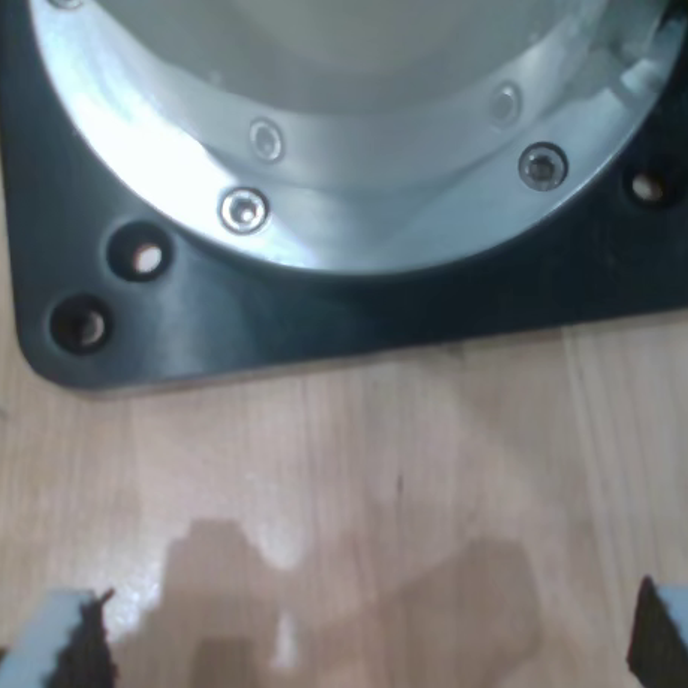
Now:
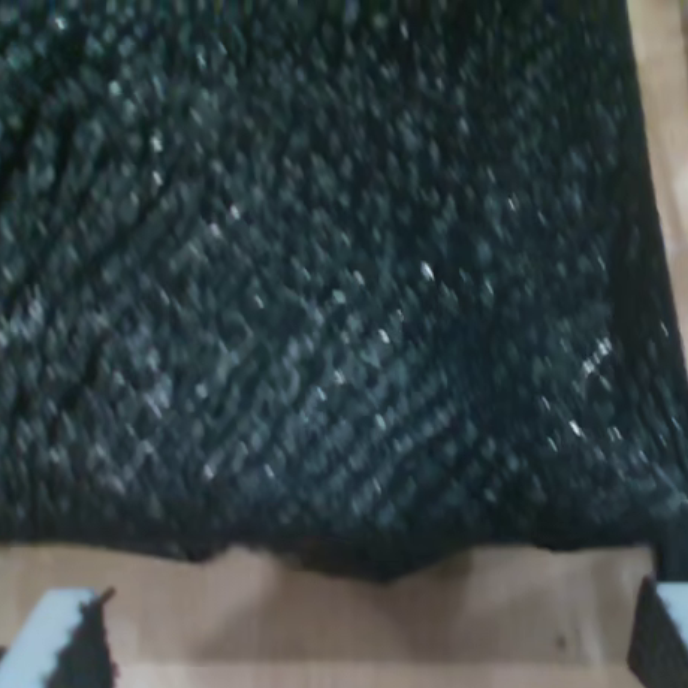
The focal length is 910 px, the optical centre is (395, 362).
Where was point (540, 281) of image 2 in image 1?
out of view
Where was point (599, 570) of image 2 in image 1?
out of view
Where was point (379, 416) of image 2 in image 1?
out of view
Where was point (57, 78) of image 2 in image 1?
out of view
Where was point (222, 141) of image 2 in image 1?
out of view
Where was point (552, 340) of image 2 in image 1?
out of view
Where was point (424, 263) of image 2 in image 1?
out of view
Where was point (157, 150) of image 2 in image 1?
out of view
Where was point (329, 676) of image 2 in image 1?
out of view
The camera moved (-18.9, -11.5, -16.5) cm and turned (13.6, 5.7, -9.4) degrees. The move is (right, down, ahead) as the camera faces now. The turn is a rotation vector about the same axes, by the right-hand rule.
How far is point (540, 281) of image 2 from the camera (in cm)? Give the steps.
Same point in image 1: out of view, so can't triangulate
Depth ≈ 28.8 cm
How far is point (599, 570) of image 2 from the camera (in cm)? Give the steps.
Same point in image 1: out of view, so can't triangulate
Depth ≈ 35.1 cm
